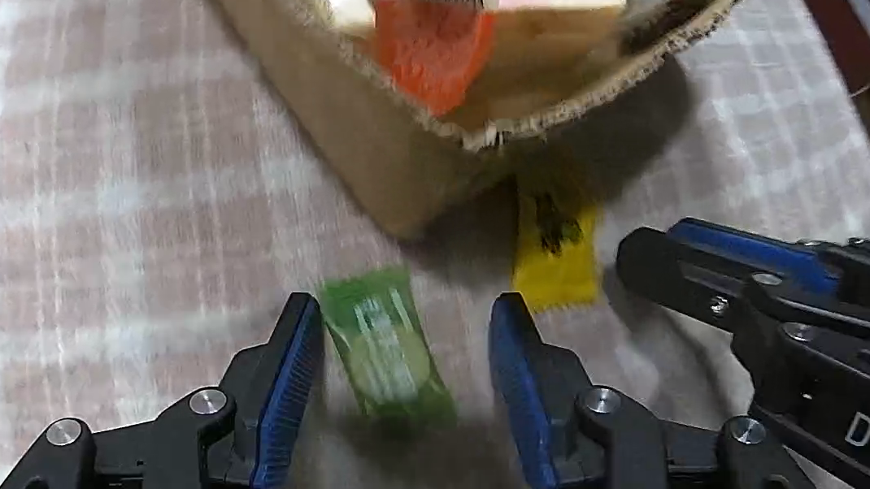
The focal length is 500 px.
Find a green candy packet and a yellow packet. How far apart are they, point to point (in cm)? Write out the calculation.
Green candy packet: pixel (370, 313), depth ~ 12.6 cm
Yellow packet: pixel (555, 270), depth ~ 14.3 cm
Offset across the image ~ 5.4 cm
Depth offset = 14.3 - 12.6 = 1.7 cm
Distance = sqrt(offset across the image**2 + depth offset**2) = sqrt(5.4**2 + 1.7**2) = 5.7 cm
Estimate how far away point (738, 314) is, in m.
0.084
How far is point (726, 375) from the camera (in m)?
0.143
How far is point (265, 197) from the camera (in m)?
0.132
